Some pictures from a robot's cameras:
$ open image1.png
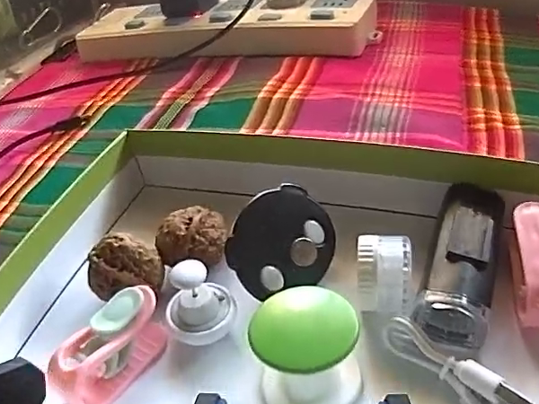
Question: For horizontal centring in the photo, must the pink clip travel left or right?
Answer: Right

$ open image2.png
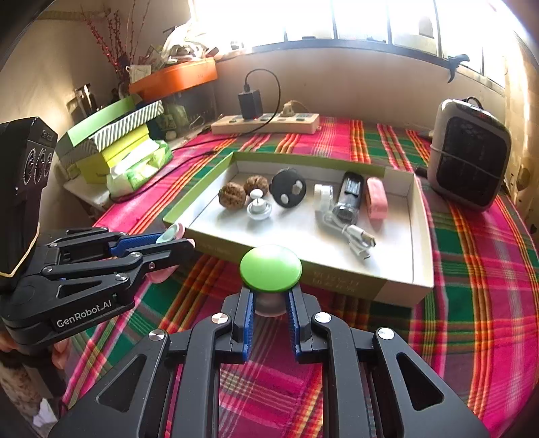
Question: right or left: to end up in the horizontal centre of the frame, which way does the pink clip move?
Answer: Left

